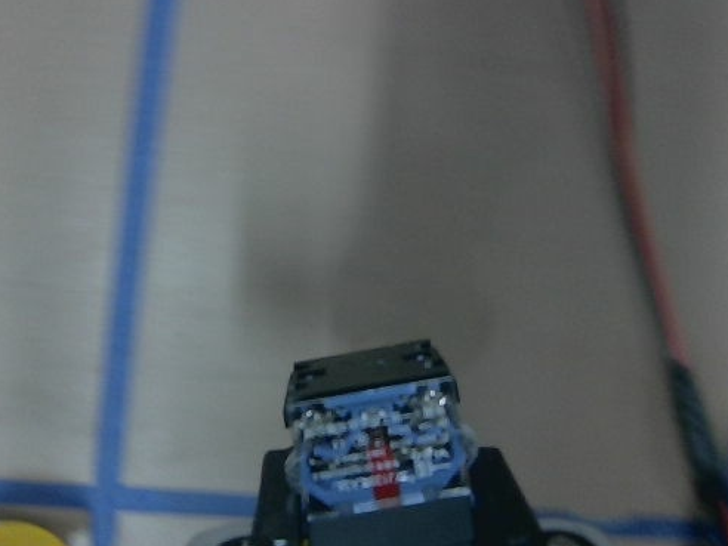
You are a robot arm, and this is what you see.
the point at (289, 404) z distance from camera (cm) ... 14.0
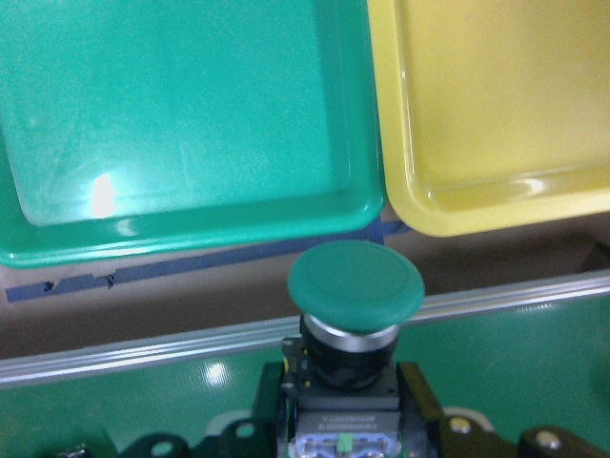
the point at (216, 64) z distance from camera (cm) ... 26.5
